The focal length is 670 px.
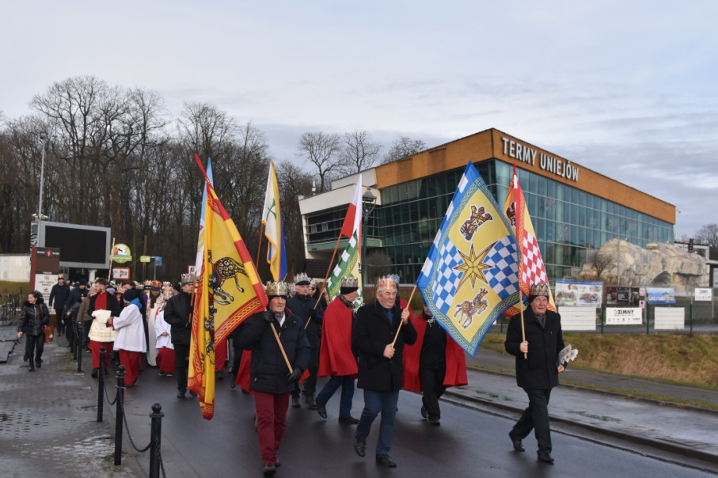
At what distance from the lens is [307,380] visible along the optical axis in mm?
11169

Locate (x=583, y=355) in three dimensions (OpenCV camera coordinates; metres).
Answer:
(8.12, 4.22, 24.49)

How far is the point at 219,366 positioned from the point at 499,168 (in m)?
39.1

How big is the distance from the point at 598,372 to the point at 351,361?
375 inches

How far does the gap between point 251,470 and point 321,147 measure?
6899 centimetres

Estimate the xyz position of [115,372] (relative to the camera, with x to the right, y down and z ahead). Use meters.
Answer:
(-5.27, 2.88, 14.41)

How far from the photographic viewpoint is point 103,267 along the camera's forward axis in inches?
1487

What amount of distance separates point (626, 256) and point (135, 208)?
42.4 meters

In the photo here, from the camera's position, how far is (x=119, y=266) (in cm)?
5043

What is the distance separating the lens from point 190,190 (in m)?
54.9

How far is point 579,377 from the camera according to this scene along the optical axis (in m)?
15.3

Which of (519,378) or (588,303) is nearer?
(519,378)

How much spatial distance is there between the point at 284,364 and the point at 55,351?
1445 centimetres

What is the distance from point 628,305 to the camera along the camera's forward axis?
1171 inches

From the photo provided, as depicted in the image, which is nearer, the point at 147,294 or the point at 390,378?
the point at 390,378

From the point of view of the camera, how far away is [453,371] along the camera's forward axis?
9.43 m

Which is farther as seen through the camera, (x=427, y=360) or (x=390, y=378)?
(x=427, y=360)

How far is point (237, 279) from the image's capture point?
7071 mm

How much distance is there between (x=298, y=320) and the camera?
7182 millimetres

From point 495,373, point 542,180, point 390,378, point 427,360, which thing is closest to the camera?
point 390,378

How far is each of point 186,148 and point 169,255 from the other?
9182 millimetres

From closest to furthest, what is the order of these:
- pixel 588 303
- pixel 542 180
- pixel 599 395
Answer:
pixel 599 395 < pixel 588 303 < pixel 542 180

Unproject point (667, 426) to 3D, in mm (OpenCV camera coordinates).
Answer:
(4244, 2576, 9336)
